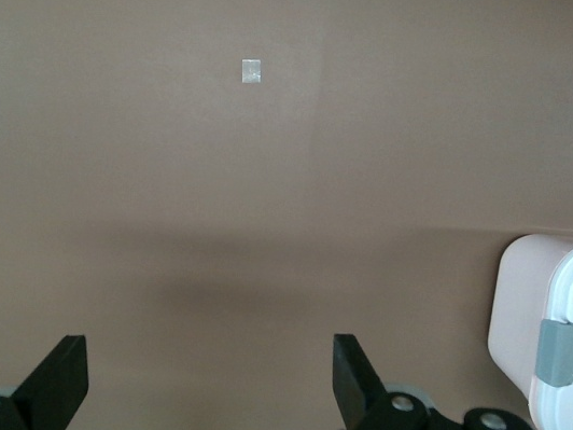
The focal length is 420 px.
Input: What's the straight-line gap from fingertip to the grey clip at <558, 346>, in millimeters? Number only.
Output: 443
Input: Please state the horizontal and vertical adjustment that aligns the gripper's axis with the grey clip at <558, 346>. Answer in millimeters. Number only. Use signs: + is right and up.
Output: (341, -125)
